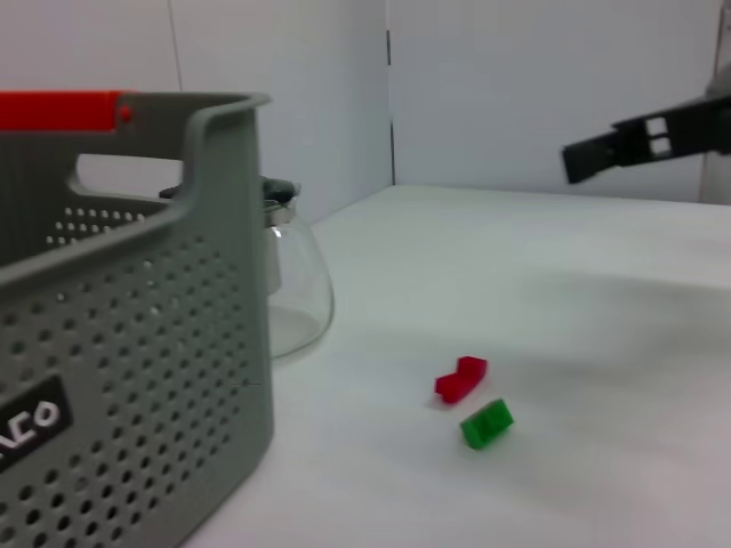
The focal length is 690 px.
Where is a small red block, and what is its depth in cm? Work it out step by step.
Location: (471, 368)
Edges: (457, 364), (486, 371)
Apparent size = sqrt((486 - 457)^2 + (371 - 364)^2) = 30 px
Actual size: about 1.9 cm
Distance = focal length * actual size / apparent size = 690 * 1.9 / 30 = 43.7 cm
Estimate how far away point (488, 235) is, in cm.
75.4
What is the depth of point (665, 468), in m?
0.364
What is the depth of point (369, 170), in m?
0.935
